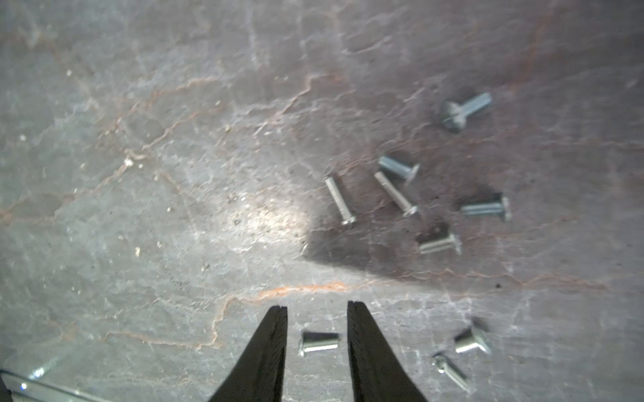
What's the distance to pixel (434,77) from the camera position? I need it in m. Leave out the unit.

0.087

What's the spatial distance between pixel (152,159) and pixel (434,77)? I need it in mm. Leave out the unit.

141

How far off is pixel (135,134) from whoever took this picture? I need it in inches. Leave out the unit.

4.7

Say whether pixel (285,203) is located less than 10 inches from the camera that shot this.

Yep

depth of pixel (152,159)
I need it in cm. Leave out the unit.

12.1

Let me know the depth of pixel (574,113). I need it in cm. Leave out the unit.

8.2

